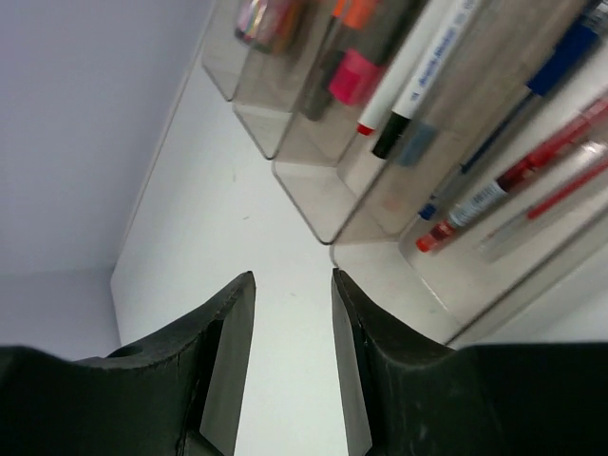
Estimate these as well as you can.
**Question:** Depth of the blue pen at (x=585, y=32) from the viewer? Measure in mm. Format: JSON
**Answer:** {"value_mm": 159}

**Question:** What lateral offset do the fingertips have to make up to be aligned with the blue pen at (x=585, y=32)? Measure in mm. Format: JSON Count right as positive.
**Answer:** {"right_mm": 125}

